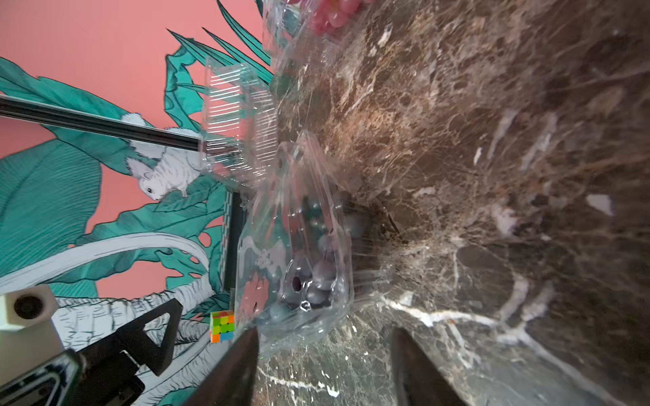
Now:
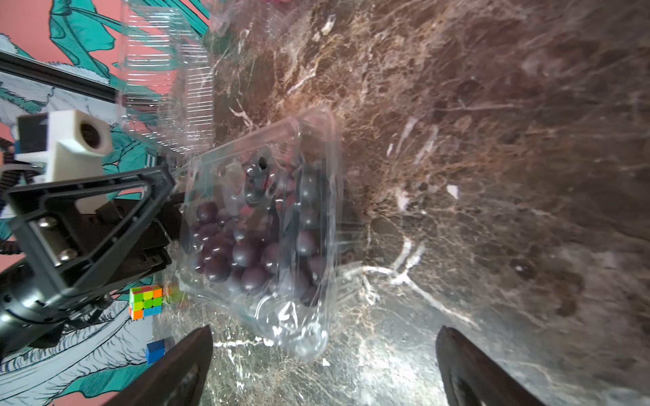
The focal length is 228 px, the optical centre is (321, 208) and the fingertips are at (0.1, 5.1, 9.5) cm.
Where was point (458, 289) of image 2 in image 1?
[639, 368]
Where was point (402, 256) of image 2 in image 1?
[513, 303]
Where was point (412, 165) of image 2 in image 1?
[516, 172]
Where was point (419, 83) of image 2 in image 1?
[515, 64]
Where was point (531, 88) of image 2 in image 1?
out of view
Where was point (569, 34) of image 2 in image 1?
out of view
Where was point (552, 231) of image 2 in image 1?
out of view
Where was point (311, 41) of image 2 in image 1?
[368, 58]
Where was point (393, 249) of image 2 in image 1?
[497, 290]
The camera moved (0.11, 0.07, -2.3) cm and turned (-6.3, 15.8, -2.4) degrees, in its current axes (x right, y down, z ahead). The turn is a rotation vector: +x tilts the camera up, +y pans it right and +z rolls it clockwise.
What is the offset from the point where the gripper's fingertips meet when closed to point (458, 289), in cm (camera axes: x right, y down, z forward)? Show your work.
Match in image 1: (639, 368)
Lens distortion: small
Corrected for the turn = (639, 368) rotated by (6.3, -15.8, 2.4) degrees = (488, 308)
Shift in x = 488 - 458 = 30 px
Pixels from centre = 488 - 321 = 167 px
Depth = (focal length * move right - pixels from centre * move ahead) / shift = (228 * 0.11 - 167 * (-2.3)) / 30 = (25.08 - (-384.1)) / 30 = 409.18 / 30 = 13.6 cm
Right of the camera ≈ 8.2 cm
Down from the camera ≈ 4.5 cm
Offset = (right, down, depth) - fingertips = (8.2, 4.5, 13.6) - (0.1, 5.1, 9.5) = (8.1, -0.6, 4.1) cm
Between the fingers? no
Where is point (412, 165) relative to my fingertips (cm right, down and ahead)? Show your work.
Match in image 1: (516, 172)
Lens distortion: small
Corrected for the turn = (516, 172) rotated by (6.3, -15.8, 2.4) degrees = (430, 160)
Shift in x = 430 - 412 = 18 px
Pixels from centre = 430 - 321 = 109 px
Depth = (focal length * move right - pixels from centre * move ahead) / shift = (228 * 0.11 - 109 * (-2.3)) / 18 = (25.08 - (-250.7)) / 18 = 275.78 / 18 = 15.3 cm
Right of the camera ≈ 6.1 cm
Down from the camera ≈ -2.7 cm
Offset = (right, down, depth) - fingertips = (6.1, -2.7, 15.3) - (0.1, 5.1, 9.5) = (6.0, -7.8, 5.8) cm
Between the fingers? no
